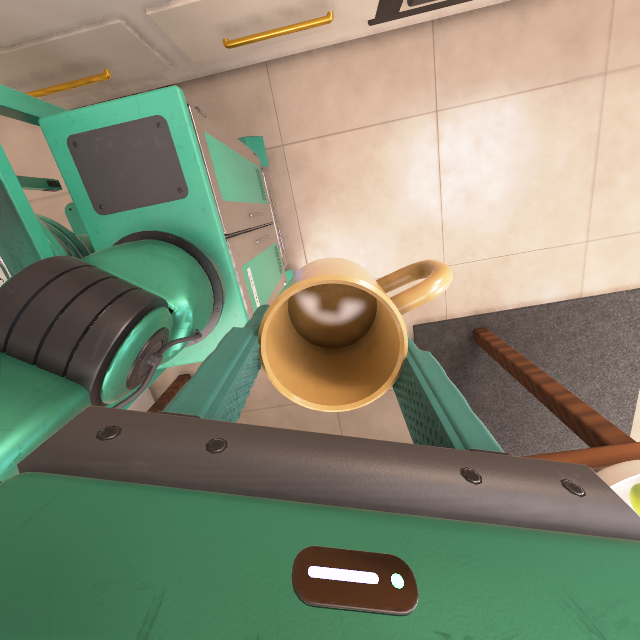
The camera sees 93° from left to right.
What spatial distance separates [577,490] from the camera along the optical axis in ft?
0.227

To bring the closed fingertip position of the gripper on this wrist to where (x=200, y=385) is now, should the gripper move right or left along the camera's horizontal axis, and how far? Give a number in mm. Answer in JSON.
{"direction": "left", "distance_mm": 48}

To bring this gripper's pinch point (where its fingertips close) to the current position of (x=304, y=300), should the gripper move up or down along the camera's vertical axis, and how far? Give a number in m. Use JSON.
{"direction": "up", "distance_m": 0.020}

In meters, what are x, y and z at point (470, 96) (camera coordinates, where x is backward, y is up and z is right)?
(-1.038, 0.764, 0.515)

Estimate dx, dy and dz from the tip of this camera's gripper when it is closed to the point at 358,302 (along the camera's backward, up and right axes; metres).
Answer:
(-0.008, 0.019, 0.022)

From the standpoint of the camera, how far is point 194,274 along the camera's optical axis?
1.332 ft

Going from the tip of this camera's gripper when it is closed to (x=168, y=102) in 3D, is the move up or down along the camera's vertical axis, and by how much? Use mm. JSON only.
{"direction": "up", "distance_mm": 296}

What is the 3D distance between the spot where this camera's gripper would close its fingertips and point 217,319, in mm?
305

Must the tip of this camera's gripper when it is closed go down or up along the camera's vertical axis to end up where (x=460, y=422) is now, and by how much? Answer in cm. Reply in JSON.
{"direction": "down", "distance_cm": 2.9}

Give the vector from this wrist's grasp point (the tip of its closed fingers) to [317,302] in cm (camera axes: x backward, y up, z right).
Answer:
(-1.0, 1.9, -0.8)

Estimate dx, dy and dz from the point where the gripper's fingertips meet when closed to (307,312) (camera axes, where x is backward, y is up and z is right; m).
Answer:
(-0.012, 0.012, -0.015)

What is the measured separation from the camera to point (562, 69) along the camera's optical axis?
100.6 cm

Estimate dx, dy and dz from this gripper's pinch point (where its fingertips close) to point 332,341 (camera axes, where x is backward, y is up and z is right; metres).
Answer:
(-0.019, -0.010, 0.003)

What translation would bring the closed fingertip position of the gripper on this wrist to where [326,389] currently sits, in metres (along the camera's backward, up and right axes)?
(0.029, -0.035, -0.002)

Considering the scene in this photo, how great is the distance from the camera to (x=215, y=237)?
464 millimetres

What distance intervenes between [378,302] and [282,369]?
0.081m

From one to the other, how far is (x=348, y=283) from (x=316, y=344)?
0.096 m

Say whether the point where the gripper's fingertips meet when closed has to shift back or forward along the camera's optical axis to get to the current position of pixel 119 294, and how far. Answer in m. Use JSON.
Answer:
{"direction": "forward", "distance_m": 0.077}

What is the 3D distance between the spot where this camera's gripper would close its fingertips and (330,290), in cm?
2.8

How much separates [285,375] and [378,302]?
81 mm
